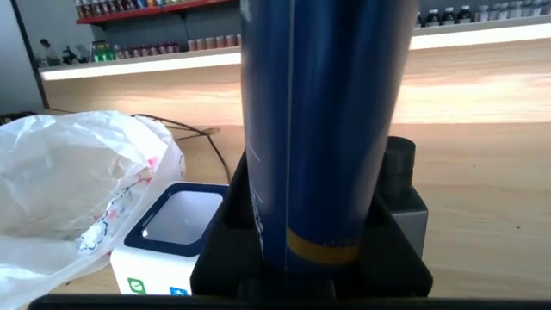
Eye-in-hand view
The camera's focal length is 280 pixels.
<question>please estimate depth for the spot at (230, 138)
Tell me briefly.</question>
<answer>Looks like 549 millimeters.</answer>
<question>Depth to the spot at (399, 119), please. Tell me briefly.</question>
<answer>It's roughly 559 millimeters from the lens.</answer>
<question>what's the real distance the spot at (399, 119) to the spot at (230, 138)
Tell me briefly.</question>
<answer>335 millimeters or so.</answer>
